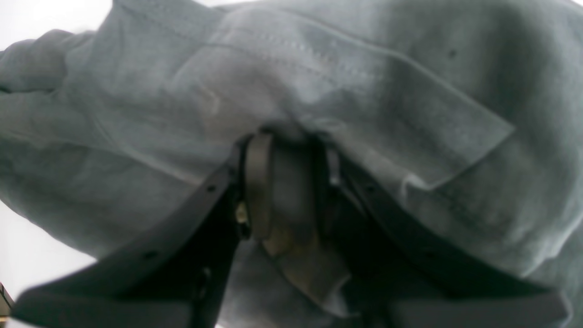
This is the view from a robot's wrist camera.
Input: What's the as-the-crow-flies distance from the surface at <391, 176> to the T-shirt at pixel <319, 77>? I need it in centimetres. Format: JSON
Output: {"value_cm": 4.8}
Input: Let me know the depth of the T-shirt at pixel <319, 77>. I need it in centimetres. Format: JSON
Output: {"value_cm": 9.5}
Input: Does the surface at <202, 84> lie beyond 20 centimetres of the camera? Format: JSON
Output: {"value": false}
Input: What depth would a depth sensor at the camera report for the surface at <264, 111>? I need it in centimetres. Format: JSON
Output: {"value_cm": 9.9}
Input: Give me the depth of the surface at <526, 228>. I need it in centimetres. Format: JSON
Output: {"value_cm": 9.3}
